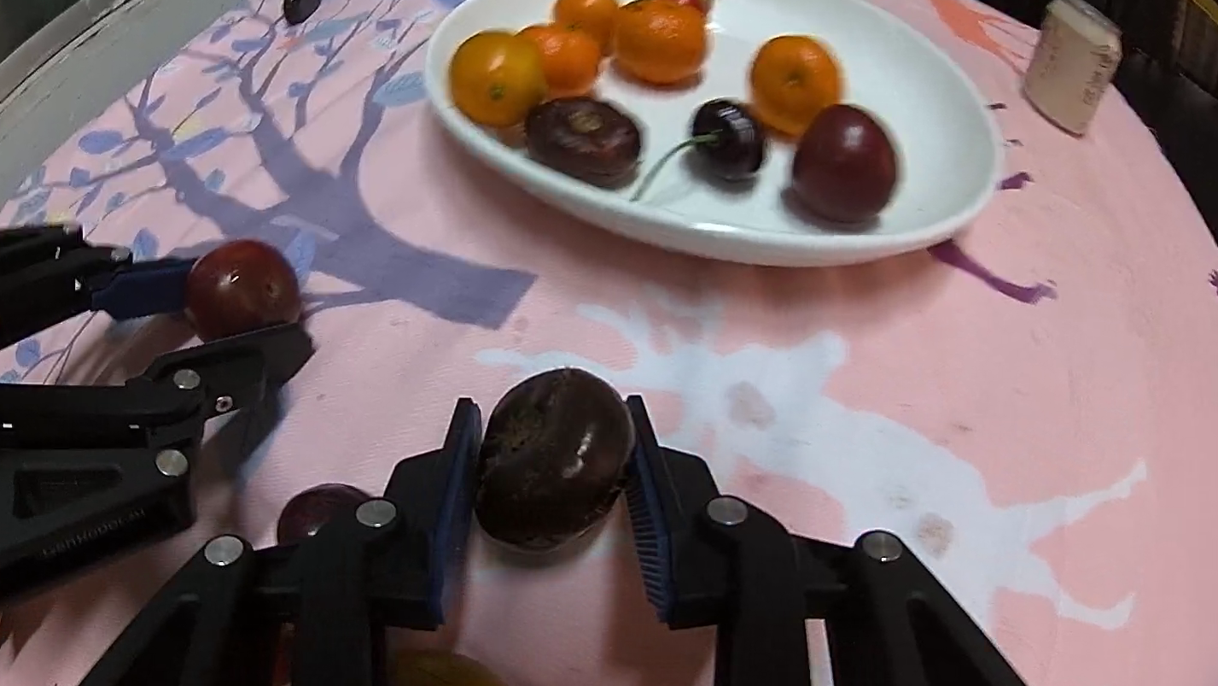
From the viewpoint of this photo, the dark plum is 9 cm away.
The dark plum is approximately 3 cm in width.
